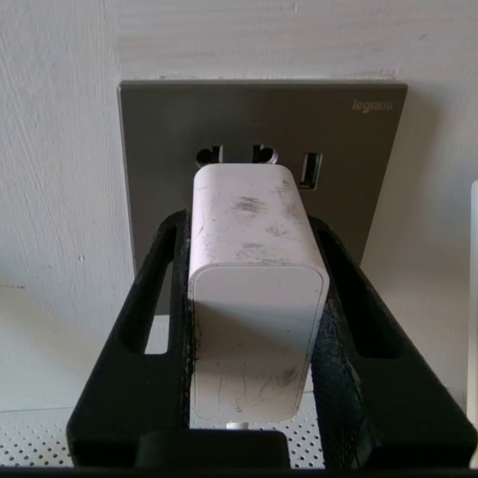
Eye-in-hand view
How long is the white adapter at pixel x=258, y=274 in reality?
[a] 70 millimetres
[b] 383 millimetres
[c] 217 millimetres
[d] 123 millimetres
a
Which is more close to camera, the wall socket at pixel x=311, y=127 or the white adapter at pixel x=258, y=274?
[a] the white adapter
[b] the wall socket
a
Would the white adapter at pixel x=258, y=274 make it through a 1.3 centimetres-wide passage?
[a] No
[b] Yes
a
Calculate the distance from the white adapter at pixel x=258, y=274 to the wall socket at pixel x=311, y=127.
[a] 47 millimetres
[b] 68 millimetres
b
